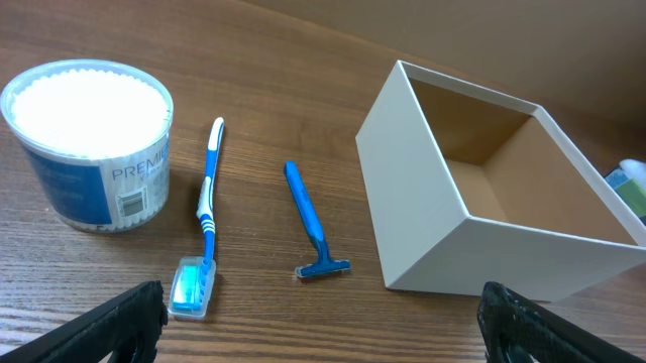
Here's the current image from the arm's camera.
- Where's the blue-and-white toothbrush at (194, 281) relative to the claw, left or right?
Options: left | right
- left
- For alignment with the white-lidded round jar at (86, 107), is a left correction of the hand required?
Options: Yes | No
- Yes
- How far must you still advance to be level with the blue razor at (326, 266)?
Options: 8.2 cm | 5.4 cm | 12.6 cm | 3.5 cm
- 12.6 cm
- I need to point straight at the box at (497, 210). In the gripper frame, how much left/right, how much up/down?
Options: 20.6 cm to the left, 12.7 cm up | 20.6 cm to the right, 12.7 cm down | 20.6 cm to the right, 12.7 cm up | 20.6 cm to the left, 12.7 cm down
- 20.6 cm to the right, 12.7 cm down
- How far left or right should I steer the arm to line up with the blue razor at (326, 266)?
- 0.3 cm to the right.
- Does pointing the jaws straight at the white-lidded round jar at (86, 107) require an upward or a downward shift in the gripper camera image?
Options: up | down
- up
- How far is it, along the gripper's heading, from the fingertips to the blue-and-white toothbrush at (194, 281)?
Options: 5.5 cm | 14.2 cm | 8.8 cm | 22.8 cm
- 8.8 cm
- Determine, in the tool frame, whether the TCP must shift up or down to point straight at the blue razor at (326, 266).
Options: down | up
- down
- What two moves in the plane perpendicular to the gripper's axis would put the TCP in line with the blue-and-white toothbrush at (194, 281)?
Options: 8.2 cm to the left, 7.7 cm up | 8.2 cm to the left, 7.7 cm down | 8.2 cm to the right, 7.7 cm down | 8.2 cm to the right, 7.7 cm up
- 8.2 cm to the left, 7.7 cm down
